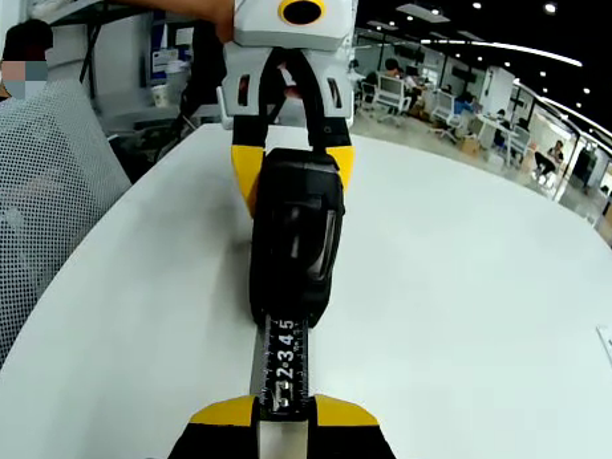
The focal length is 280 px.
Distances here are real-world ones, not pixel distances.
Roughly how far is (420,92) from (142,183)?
5.214 metres

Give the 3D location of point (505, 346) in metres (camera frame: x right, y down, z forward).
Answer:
(0.157, 0.085, 0.164)

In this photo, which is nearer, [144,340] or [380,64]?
[144,340]

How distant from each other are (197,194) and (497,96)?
6017 mm

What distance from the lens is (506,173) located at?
3376 millimetres

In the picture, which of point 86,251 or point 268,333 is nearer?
point 268,333

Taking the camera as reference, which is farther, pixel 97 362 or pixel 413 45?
pixel 413 45

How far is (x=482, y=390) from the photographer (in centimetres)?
13.4

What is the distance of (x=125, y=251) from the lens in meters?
0.190

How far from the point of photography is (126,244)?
0.648ft

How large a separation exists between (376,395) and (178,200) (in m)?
0.243

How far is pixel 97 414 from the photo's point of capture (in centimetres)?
8.9

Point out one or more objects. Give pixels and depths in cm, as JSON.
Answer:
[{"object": "blade", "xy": [284, 373], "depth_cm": 12.1}, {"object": "case", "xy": [298, 232], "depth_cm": 13.7}]

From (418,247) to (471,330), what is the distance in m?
0.093

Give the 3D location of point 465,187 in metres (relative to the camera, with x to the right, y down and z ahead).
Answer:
(0.260, -0.073, 0.404)

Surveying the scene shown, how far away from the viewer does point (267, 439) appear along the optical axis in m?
0.103

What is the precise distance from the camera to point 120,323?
0.453 feet

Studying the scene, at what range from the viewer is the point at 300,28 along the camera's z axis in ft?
0.471
